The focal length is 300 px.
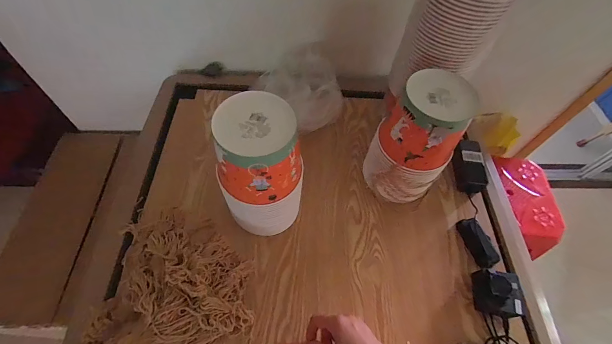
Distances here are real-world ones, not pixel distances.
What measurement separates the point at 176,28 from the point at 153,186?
573 millimetres

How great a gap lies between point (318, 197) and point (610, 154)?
6.960 ft

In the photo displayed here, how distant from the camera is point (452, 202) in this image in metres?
0.730

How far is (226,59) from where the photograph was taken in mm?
1004

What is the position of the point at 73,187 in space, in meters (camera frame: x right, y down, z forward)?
(-0.810, 0.053, 1.053)

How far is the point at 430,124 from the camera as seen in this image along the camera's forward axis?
51.5cm

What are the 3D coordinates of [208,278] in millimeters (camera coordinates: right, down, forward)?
(-180, 198, 560)

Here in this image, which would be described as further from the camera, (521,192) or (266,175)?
(521,192)

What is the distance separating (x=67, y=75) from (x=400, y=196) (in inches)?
43.82

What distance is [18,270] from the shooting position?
93.9 centimetres

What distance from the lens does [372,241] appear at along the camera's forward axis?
66.9cm

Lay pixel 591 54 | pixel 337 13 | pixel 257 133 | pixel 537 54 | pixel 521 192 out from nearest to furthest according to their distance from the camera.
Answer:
pixel 257 133
pixel 337 13
pixel 521 192
pixel 591 54
pixel 537 54

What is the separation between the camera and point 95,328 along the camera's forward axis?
1.738ft

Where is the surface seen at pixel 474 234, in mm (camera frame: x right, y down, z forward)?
(368, 138, 661)

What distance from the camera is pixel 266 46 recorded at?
93.3 cm

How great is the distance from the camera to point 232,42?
0.975 metres

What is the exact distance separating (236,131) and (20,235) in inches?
37.71

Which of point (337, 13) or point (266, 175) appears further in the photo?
point (337, 13)

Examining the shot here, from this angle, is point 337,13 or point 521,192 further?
point 521,192

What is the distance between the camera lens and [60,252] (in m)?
1.013

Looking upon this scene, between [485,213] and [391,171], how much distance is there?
27.5 cm

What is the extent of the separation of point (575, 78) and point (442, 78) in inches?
47.39

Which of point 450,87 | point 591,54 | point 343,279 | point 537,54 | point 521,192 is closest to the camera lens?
point 450,87
